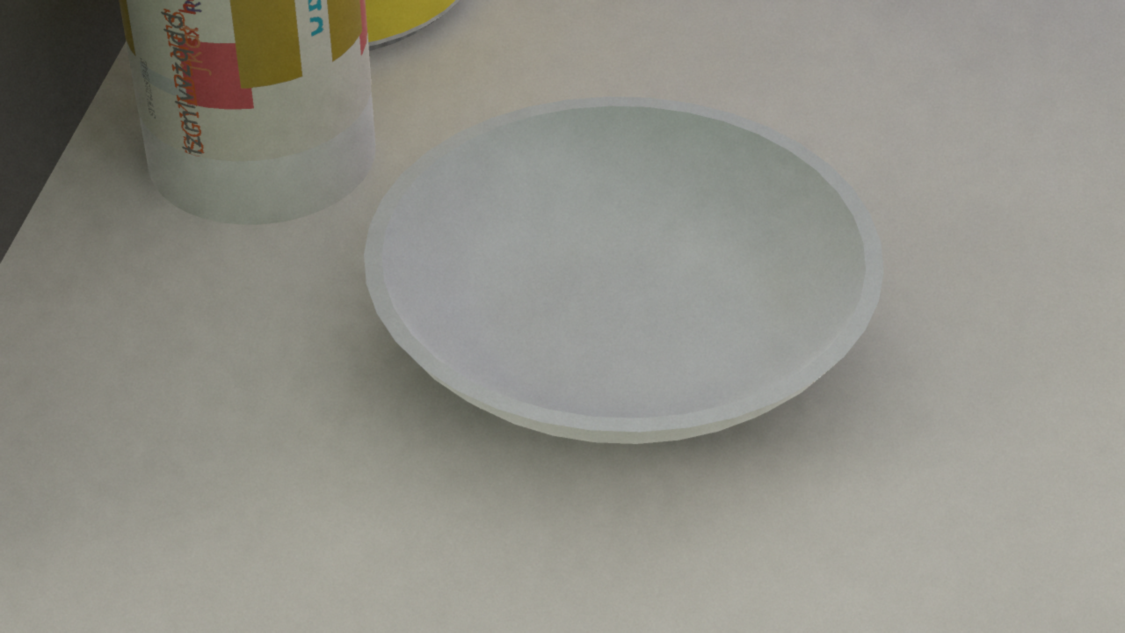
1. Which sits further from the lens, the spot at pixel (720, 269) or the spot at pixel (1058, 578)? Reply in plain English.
The spot at pixel (720, 269) is further.
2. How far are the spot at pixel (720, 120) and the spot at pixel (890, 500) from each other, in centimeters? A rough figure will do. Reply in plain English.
Roughly 8cm in a straight line.
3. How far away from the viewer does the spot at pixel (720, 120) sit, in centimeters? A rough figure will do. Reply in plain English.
37cm.
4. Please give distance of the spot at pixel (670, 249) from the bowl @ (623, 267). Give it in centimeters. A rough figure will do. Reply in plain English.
Looks like 1cm.
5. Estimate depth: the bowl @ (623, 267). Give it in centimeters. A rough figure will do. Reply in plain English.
37cm.
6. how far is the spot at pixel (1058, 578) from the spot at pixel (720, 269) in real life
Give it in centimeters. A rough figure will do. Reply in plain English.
About 8cm.
